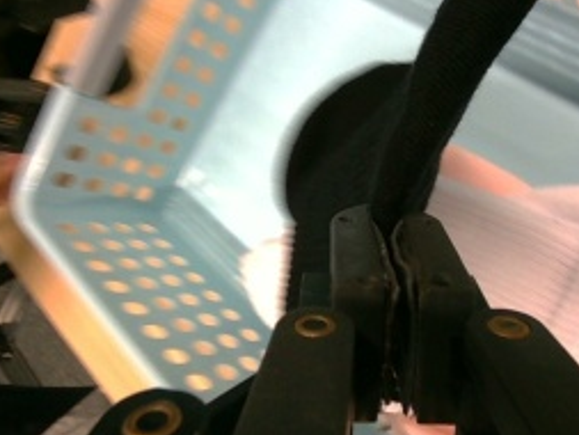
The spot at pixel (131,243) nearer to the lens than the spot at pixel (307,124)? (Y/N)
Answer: N
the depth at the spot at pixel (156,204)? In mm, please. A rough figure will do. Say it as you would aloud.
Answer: Two hundred ninety-nine millimetres
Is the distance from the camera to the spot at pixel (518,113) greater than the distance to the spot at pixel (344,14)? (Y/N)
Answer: N
